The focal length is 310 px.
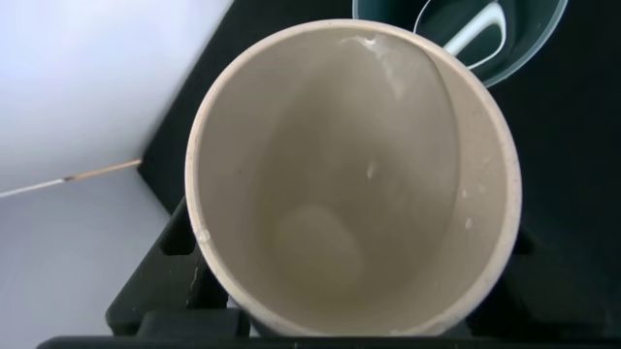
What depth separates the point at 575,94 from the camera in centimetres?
18.3

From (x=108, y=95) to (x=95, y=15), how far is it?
0.083 meters

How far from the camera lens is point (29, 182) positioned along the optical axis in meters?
0.307

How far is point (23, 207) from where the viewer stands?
0.986 ft

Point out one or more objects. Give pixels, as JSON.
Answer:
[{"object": "faint wet sheen", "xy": [320, 253]}, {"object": "cream cup", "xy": [354, 184]}]

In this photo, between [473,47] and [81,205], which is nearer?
[473,47]

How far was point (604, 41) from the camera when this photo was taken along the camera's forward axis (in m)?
0.173

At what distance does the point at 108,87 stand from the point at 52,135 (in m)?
0.068

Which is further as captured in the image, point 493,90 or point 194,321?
point 493,90

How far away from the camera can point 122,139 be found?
1.117 ft

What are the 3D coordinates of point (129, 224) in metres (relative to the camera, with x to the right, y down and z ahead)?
(-0.200, 0.058, 0.356)

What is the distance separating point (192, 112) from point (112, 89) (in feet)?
0.253

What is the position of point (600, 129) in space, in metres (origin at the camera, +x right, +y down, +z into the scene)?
(0.173, -0.026, 0.181)

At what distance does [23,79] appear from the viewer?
21.7 centimetres

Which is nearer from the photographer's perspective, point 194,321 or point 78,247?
point 194,321

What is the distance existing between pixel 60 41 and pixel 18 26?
0.022m

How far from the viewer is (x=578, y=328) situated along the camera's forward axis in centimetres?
6.2

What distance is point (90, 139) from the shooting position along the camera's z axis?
0.310 m
